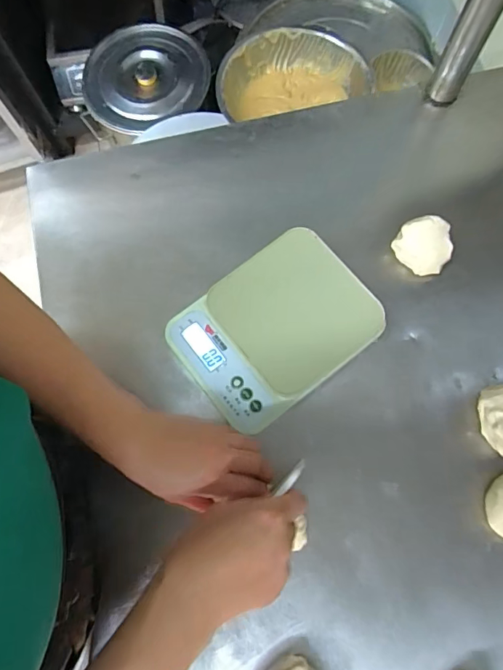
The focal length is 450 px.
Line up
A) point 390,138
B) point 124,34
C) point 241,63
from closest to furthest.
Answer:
point 390,138 < point 241,63 < point 124,34

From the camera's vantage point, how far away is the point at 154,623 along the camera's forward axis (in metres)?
0.282

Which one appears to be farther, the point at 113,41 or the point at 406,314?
the point at 113,41

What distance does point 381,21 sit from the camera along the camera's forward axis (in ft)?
3.586

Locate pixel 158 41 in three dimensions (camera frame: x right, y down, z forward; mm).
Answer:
(-241, -757, 1148)

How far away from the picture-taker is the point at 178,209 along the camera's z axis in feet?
2.018

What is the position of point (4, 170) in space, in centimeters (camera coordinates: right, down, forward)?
(-78.2, -52.2, 141.0)

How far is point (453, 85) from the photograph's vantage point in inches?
20.50

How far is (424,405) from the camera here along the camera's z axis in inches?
18.32

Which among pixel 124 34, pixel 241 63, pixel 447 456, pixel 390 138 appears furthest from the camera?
pixel 124 34

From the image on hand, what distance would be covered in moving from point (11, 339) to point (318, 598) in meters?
0.350

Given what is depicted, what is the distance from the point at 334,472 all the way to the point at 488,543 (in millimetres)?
159

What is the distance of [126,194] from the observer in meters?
0.588

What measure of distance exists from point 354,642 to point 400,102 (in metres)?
0.596

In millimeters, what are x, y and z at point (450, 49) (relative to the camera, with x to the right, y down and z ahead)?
(215, -310, 482)

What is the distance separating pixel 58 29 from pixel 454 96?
121.7 centimetres

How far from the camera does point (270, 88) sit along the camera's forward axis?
3.337ft

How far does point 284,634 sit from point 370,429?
8.16 inches

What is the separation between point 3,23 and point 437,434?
60.07 inches

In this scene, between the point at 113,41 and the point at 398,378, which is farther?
the point at 113,41

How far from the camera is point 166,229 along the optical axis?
62.9 centimetres

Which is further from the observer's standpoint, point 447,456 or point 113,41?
point 113,41

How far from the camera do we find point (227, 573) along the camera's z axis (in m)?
0.303
